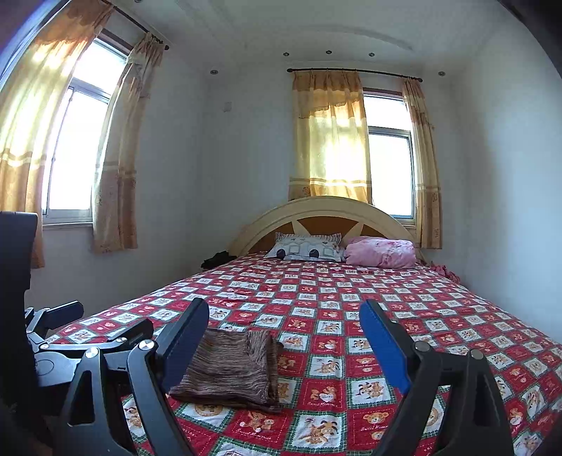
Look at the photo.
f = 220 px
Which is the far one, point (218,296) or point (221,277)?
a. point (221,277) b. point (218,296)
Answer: a
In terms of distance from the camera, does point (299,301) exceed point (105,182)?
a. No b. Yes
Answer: a
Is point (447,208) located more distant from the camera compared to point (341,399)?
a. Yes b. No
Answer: a
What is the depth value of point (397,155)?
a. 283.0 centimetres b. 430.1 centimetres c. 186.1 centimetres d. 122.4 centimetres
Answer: c
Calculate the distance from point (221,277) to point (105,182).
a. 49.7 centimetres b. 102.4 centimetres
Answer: b
